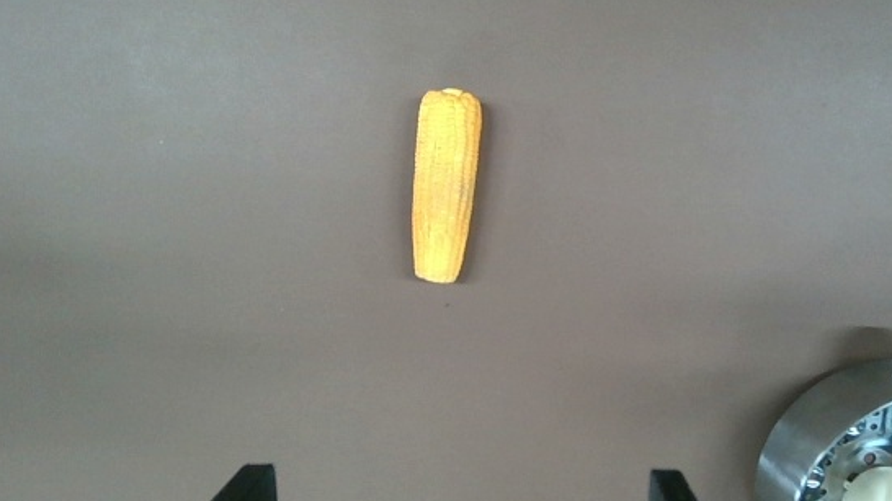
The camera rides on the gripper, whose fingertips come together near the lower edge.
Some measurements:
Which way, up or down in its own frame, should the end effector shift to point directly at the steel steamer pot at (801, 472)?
down

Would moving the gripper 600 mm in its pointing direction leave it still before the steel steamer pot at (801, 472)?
nope

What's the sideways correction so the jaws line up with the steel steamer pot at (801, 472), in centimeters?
right: 24.8 cm

